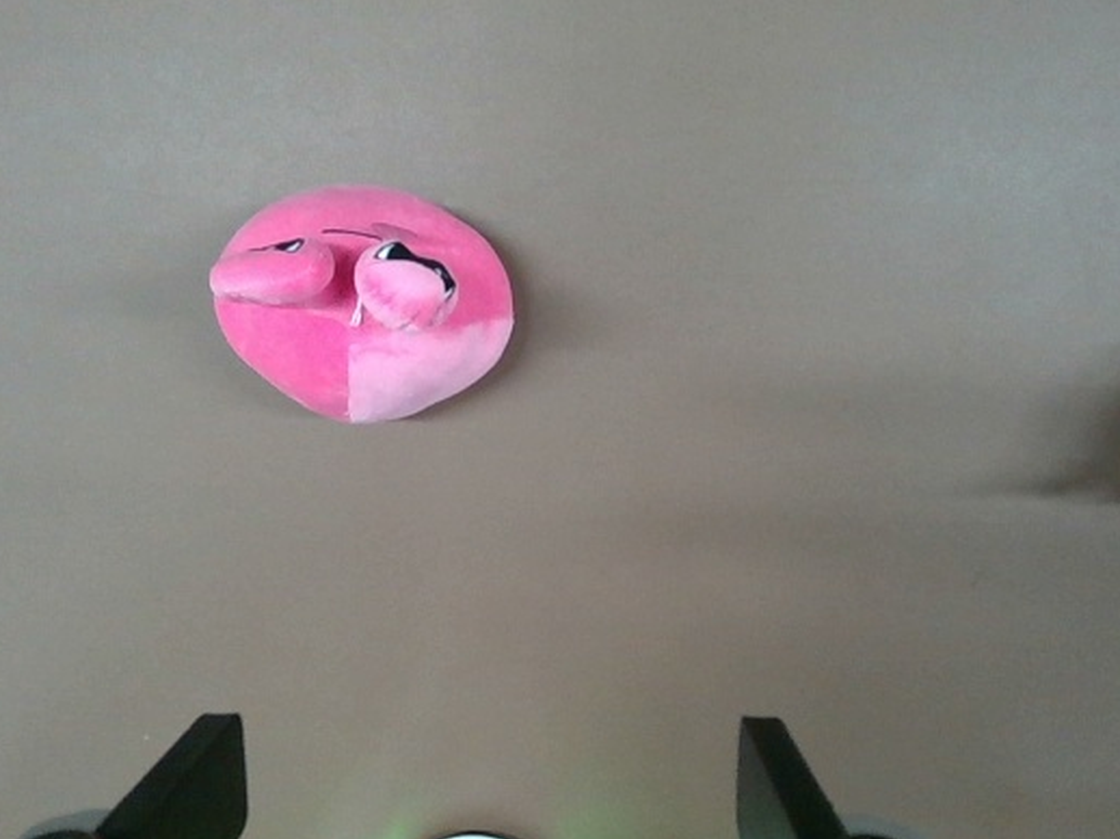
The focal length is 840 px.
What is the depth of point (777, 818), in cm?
12.3
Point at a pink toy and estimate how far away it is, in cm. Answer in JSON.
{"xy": [362, 299], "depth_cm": 43.8}
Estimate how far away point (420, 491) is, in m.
0.636
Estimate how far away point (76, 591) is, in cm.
66.6
